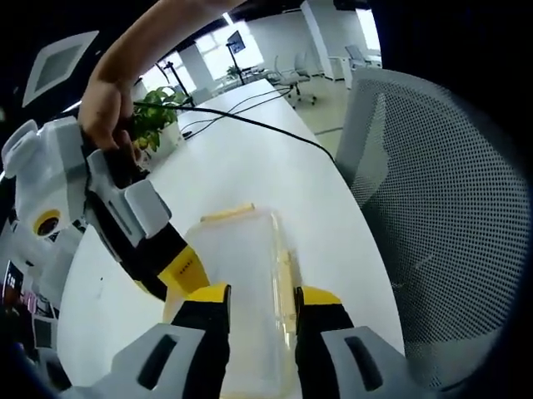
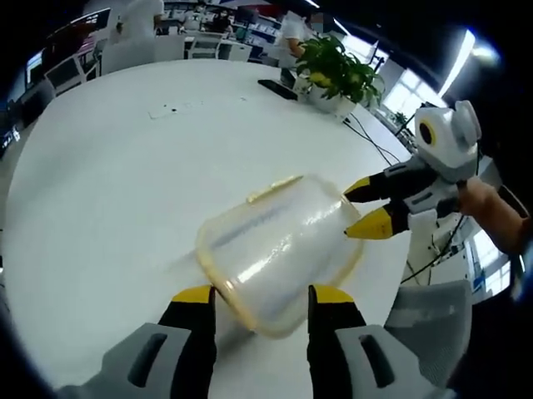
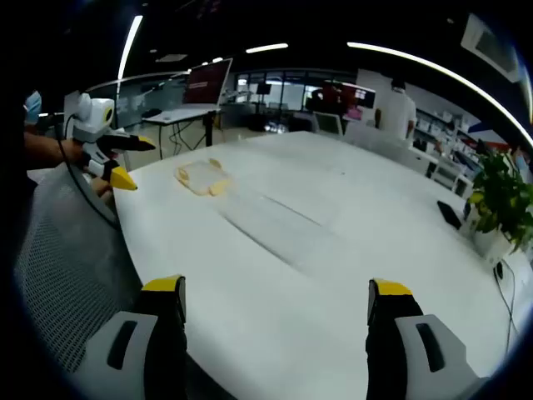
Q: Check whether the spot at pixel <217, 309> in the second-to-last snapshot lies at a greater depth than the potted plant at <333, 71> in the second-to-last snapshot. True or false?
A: false
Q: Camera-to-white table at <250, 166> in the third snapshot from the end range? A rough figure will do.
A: 36cm
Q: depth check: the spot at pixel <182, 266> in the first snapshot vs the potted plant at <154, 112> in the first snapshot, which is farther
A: the potted plant at <154, 112> in the first snapshot
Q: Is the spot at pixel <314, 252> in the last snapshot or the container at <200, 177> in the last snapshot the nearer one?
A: the spot at pixel <314, 252> in the last snapshot
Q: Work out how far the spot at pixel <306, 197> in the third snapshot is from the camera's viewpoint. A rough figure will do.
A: 39cm
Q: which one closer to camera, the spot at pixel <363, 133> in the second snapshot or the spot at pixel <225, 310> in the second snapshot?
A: the spot at pixel <225, 310> in the second snapshot
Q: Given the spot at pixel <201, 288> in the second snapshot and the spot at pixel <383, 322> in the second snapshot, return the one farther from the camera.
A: the spot at pixel <383, 322> in the second snapshot
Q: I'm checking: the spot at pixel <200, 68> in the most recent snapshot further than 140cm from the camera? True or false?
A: false
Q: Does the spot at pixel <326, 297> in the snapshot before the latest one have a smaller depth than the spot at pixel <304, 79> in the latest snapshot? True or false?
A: true
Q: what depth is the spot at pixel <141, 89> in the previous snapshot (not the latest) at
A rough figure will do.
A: 33cm
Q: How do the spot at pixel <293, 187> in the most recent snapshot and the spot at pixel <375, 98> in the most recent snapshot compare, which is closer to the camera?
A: the spot at pixel <293, 187> in the most recent snapshot
